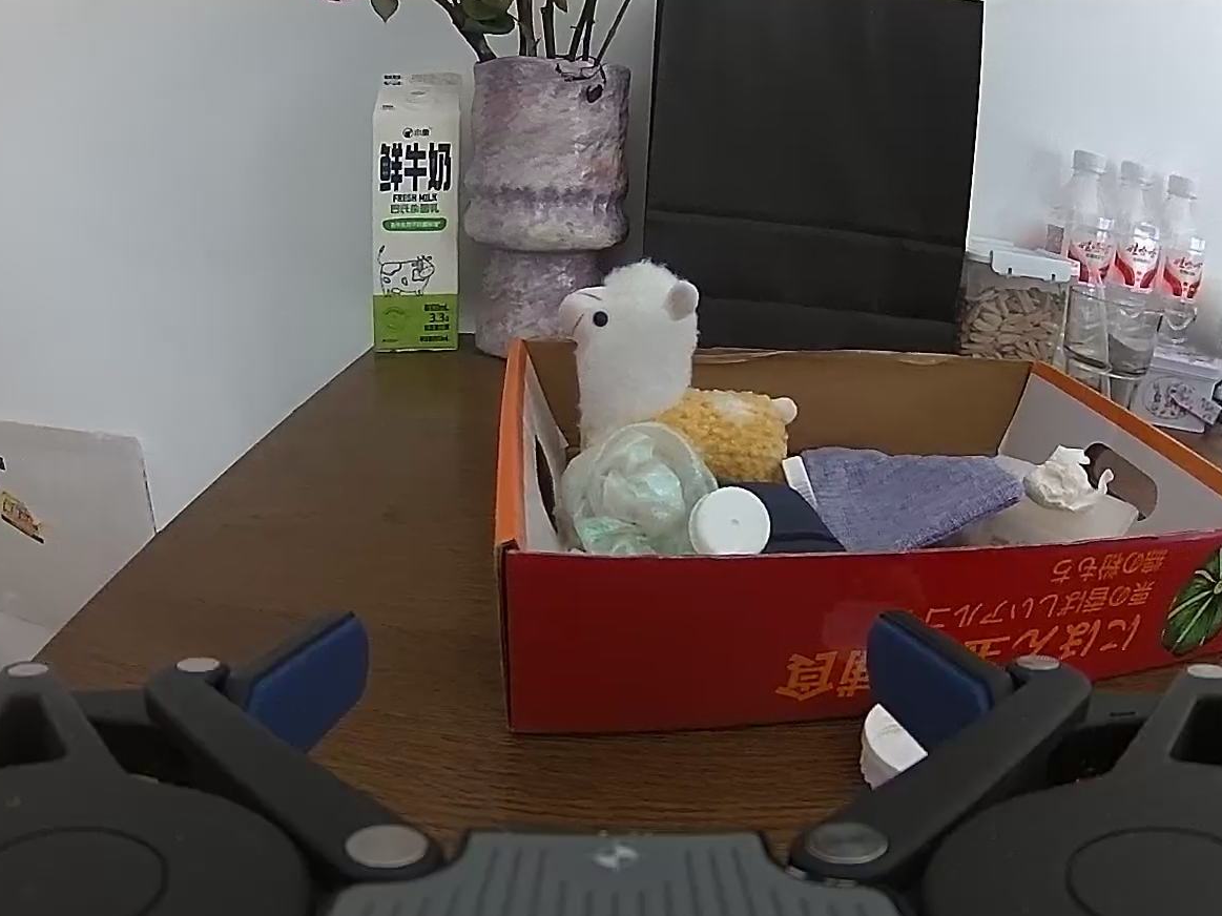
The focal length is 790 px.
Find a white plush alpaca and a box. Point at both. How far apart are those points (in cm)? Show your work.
White plush alpaca: pixel (634, 325), depth: about 35.0 cm
Box: pixel (645, 642), depth: about 22.5 cm
Gap across the image: about 10.8 cm
Depth gap = 35.0 - 22.5 = 12.5 cm
Straight-line distance = sqrt(gap across the image^2 + depth gap^2) = sqrt(10.8^2 + 12.5^2) = 16.5 cm
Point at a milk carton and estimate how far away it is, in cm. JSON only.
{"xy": [417, 111], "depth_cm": 57.6}
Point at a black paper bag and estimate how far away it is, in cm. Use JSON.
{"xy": [814, 111], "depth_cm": 54.9}
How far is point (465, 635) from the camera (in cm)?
29.1
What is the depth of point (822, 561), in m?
0.218
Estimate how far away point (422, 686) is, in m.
0.260
